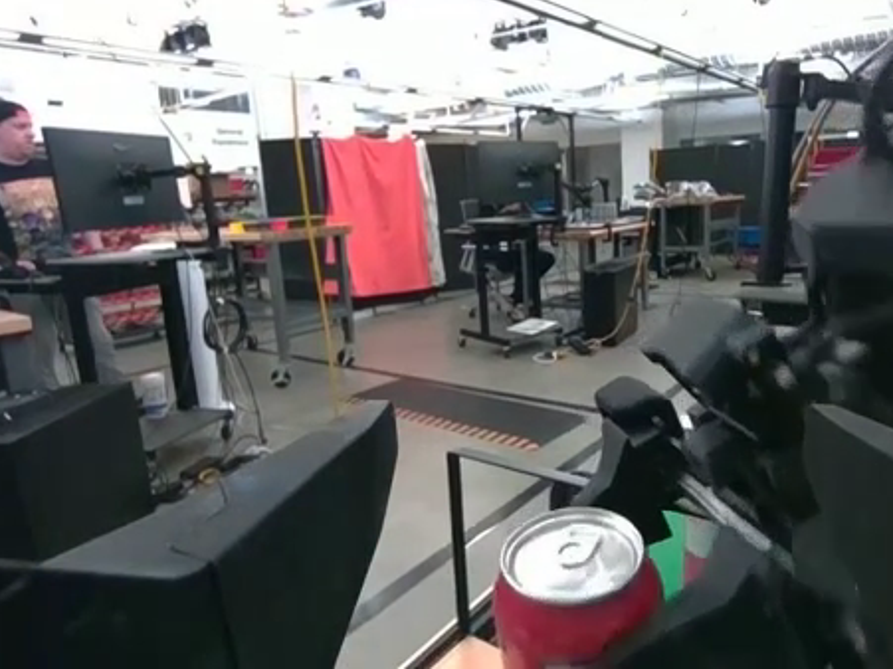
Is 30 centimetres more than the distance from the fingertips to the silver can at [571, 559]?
Yes.
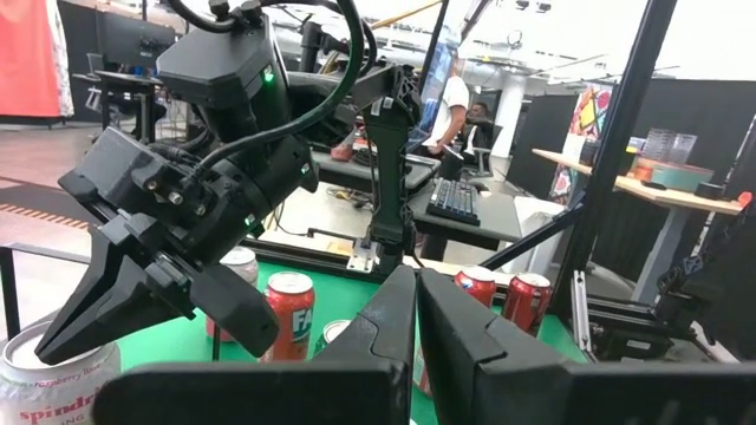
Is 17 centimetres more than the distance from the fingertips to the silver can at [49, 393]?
No.
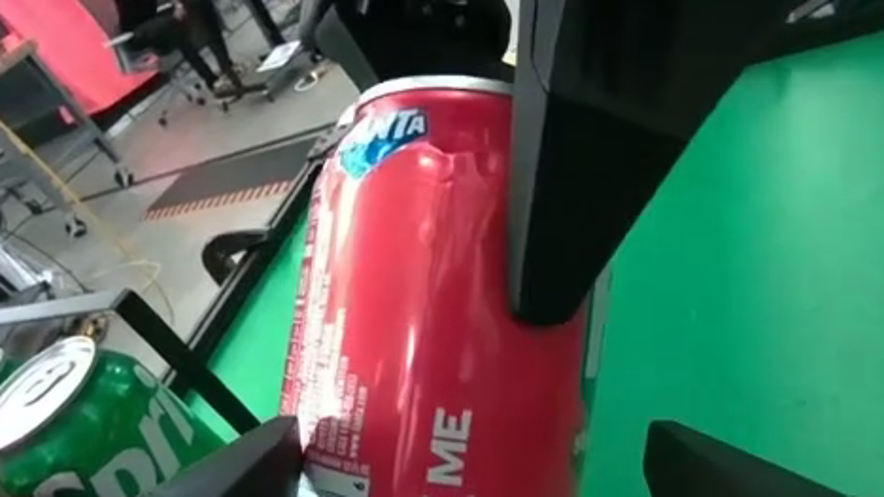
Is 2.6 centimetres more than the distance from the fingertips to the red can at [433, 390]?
Yes.
